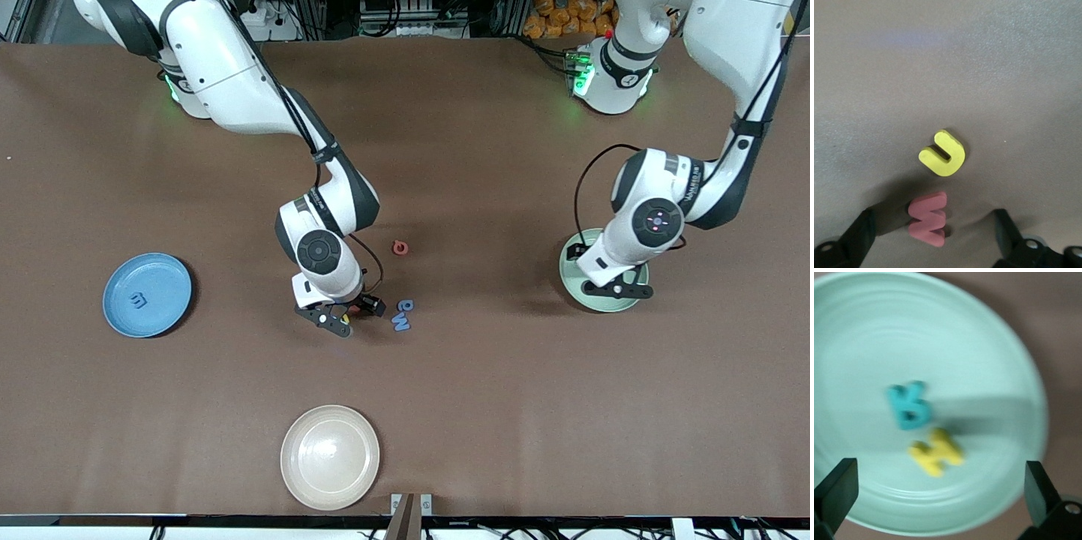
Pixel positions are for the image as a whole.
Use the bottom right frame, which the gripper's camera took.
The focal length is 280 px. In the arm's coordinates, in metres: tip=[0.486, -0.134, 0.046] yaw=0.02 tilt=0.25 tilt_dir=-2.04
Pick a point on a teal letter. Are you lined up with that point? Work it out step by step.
Teal letter: at (909, 405)
Spot straight below the gripper: (953, 430)
Offset right in the picture ≈ -0.030 m
Offset up in the picture ≈ 0.024 m
Picture right, in the arm's axes = (cos(yaw), sin(yaw)) = (cos(0.02), sin(0.02)) = (1.000, 0.020)
Picture up, in the arm's axes = (-sin(yaw), cos(yaw)) = (-0.020, 1.000)
Move = offset right × picture right + offset up × picture up = -0.030 × (1.000, 0.020) + 0.024 × (-0.020, 1.000) = (-0.030, 0.023) m
Target = tip + move = (0.486, -0.134) + (-0.030, 0.023) = (0.456, -0.111) m
Length of the move = √((-0.030)² + 0.023²) = 0.038 m
Lined up (within 0.02 m)? 0.038 ≥ 0.02, so no
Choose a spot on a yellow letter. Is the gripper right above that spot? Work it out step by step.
Yellow letter: at (936, 452)
Spot straight below the gripper: (953, 430)
Offset right in the picture ≈ -0.013 m
Offset up in the picture ≈ -0.015 m
Picture right, in the arm's axes = (cos(yaw), sin(yaw)) = (cos(0.02), sin(0.02)) = (1.000, 0.020)
Picture up, in the arm's axes = (-sin(yaw), cos(yaw)) = (-0.020, 1.000)
Move = offset right × picture right + offset up × picture up = -0.013 × (1.000, 0.020) + (-0.015) × (-0.020, 1.000) = (-0.013, -0.015) m
Target = tip + move = (0.486, -0.134) + (-0.013, -0.015) = (0.473, -0.149) m
Length of the move = √((-0.013)² + (-0.015)²) = 0.01985 m
Lined up (within 0.02 m)? 0.01985 < 0.02, so yes
